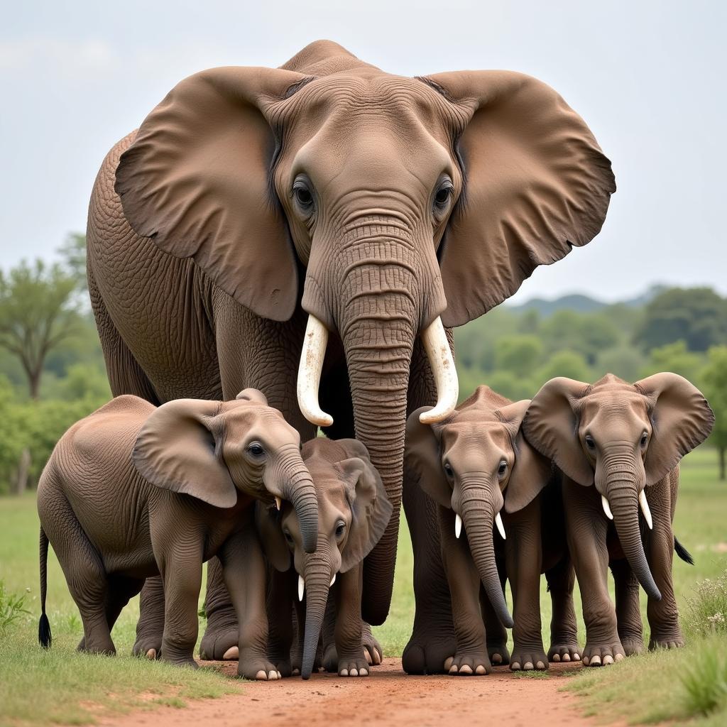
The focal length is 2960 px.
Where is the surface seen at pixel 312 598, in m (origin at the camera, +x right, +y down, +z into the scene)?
(-0.28, 1.29, 16.23)

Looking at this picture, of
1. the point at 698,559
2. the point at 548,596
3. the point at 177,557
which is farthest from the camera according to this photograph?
the point at 698,559

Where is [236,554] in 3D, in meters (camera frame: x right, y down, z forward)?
(-0.74, 1.11, 17.23)

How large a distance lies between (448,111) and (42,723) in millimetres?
6766

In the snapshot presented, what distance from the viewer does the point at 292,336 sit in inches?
728

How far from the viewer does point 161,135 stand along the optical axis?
1922 centimetres

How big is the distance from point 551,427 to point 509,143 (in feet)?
7.32

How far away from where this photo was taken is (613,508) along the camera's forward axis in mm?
17172

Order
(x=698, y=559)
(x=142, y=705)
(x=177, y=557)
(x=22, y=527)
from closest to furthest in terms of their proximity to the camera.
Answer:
(x=142, y=705) → (x=177, y=557) → (x=698, y=559) → (x=22, y=527)

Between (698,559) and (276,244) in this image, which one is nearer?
(276,244)

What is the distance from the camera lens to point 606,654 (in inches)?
679

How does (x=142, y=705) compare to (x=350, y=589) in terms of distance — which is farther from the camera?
(x=350, y=589)

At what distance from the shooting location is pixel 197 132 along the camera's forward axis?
1917cm

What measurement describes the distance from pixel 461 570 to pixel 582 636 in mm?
5717

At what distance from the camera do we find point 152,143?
19.2m

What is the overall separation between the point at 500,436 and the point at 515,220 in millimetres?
1985

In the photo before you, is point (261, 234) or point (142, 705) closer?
point (142, 705)

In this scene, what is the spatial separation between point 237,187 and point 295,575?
2.57 m

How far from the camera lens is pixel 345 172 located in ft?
55.1

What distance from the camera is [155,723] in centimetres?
1326

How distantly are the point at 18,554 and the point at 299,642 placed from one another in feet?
92.8

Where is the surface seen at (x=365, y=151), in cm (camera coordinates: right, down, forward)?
(1, -120, 1677)

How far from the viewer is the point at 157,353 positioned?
2223 cm
